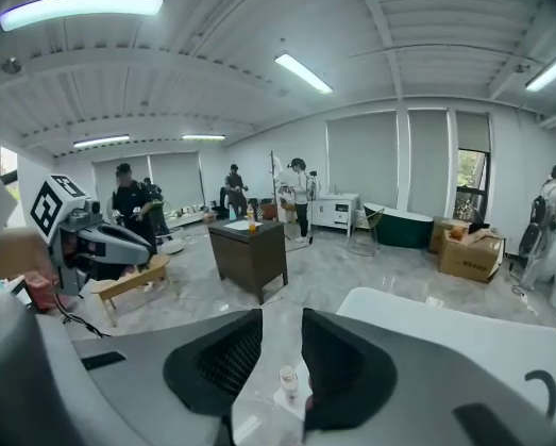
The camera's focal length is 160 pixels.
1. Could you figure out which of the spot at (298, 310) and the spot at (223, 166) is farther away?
spot at (223, 166)
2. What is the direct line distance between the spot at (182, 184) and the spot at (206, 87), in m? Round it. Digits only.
3.5
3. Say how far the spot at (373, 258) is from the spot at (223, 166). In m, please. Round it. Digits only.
5.5
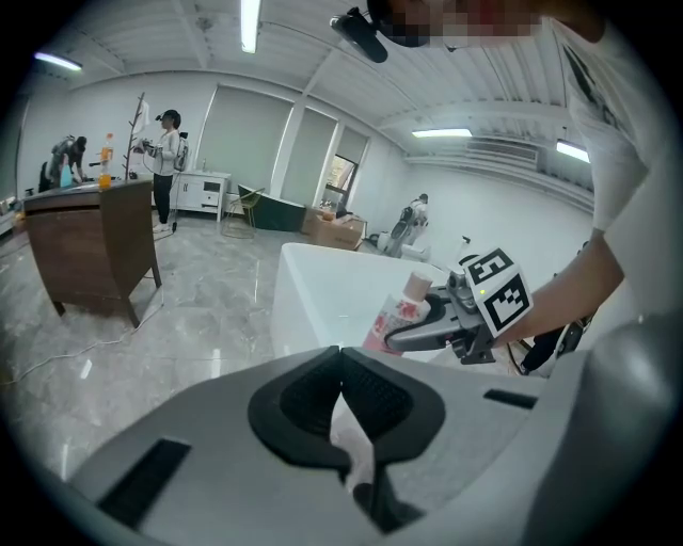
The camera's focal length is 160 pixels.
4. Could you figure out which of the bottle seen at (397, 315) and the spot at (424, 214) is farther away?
spot at (424, 214)
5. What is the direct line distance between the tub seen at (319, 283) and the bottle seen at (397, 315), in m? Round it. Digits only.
0.7
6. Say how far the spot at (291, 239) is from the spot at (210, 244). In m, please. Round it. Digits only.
1.3
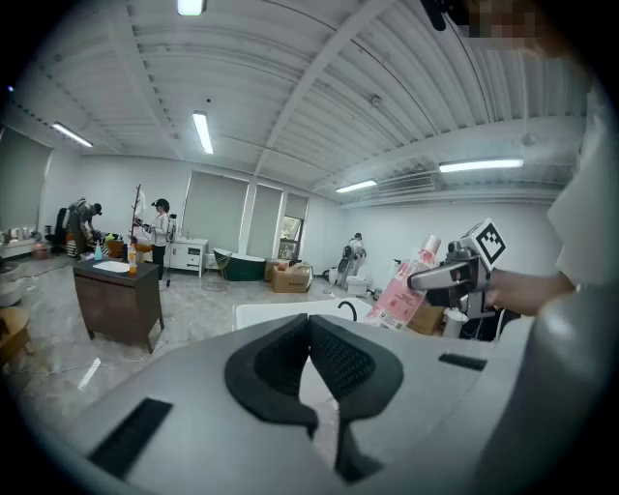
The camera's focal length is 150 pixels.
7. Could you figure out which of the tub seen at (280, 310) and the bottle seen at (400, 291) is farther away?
tub
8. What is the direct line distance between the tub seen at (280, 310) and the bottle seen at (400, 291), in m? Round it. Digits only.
1.3
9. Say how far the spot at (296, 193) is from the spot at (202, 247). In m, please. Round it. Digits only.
3.0
